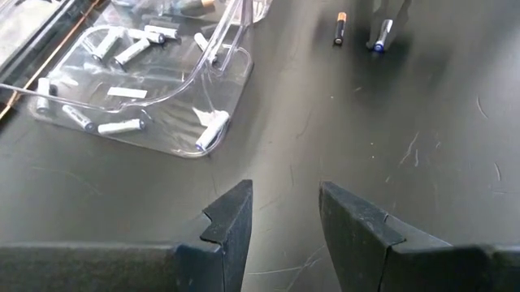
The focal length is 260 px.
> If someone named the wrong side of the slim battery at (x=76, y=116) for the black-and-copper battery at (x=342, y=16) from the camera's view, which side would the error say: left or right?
left
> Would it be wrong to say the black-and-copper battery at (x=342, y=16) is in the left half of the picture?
yes
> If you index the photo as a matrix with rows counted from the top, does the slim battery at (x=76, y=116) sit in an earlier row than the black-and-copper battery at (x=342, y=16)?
no
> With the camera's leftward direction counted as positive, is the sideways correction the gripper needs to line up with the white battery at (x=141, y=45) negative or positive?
positive
